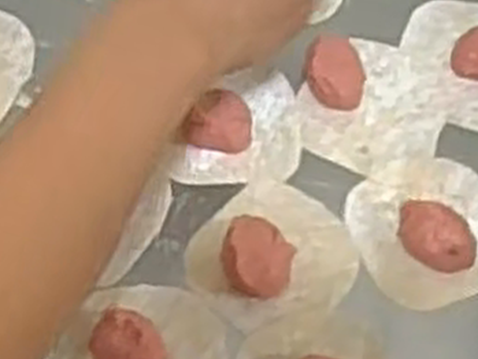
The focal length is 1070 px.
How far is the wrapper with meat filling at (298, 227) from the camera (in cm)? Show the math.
Endpoints: (222, 208), (334, 308)
Real size ~ 7.4 cm
Size in pixels = sqrt((334 - 222)**2 + (308 - 208)**2) = 150 px
Distance = focal length * real size / size in pixels = 1070 * 7.4 / 150 = 52.8 cm
